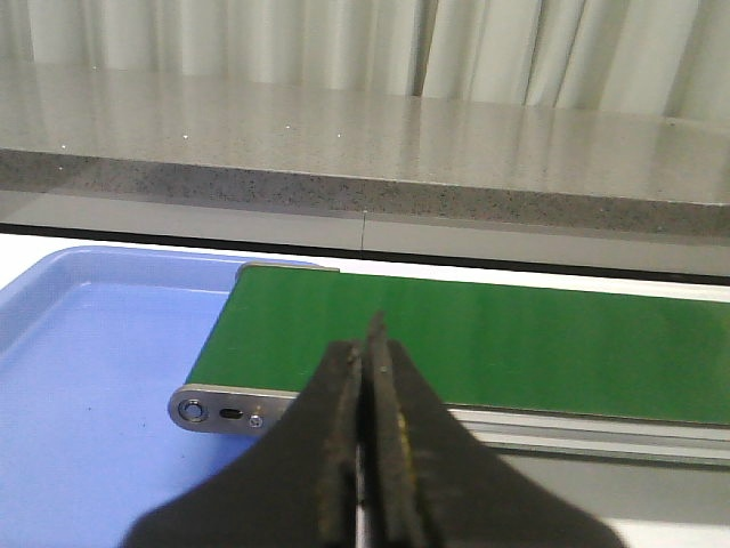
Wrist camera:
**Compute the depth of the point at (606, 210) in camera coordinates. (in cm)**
60.2cm

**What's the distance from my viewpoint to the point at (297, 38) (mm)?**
1102mm

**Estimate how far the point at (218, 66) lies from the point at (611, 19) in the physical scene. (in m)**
0.783m

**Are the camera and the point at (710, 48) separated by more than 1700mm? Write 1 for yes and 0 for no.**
0

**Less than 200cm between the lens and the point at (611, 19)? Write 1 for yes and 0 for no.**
1

